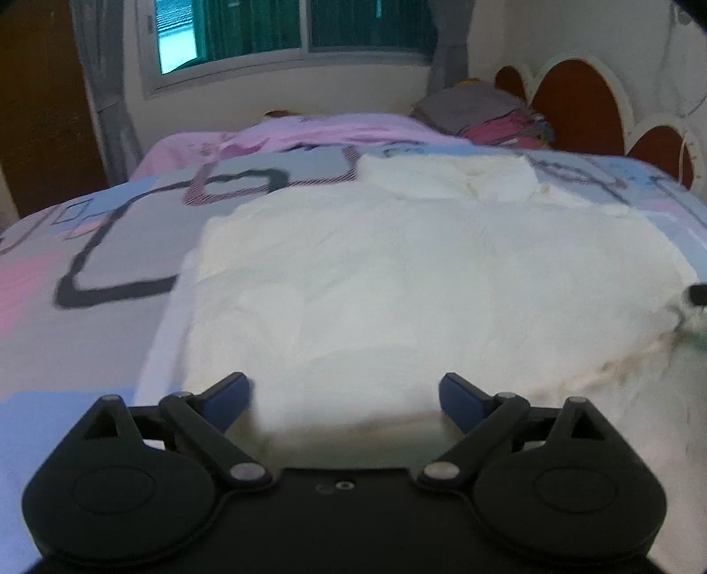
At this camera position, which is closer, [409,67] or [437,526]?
[437,526]

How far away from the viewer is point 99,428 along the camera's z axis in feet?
0.229

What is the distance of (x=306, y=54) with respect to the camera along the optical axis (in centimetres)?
135.8

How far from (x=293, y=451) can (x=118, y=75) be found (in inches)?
72.41

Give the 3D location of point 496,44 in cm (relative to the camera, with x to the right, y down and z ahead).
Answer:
(88.9, -154.3, 138.4)

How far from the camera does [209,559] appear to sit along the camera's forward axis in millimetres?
37

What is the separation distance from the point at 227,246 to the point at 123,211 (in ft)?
0.826

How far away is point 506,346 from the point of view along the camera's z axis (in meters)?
0.166

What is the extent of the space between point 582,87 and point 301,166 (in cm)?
145.4

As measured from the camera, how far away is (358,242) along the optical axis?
231 millimetres

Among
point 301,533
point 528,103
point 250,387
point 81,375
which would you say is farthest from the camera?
point 528,103

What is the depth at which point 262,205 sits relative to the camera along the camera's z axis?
0.273m

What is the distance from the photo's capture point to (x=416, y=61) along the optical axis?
1.481 metres

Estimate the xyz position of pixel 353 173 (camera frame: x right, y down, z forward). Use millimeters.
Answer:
(7, -170, 415)

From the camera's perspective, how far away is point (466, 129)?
3.948ft

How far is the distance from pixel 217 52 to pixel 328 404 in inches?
72.76

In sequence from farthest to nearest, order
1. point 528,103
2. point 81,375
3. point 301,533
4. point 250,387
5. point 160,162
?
point 528,103 > point 160,162 > point 81,375 > point 250,387 > point 301,533

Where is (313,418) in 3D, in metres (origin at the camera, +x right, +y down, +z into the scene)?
(-0.016, 0.052, 0.140)

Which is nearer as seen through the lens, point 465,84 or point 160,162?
point 160,162

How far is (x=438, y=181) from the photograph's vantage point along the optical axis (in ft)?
1.058

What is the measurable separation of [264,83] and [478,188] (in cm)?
156.0

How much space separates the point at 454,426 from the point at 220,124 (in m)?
1.773
